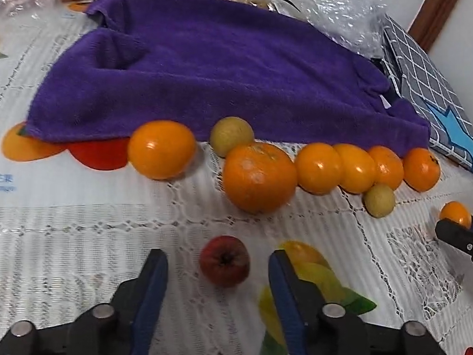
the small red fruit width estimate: 0.9 inches
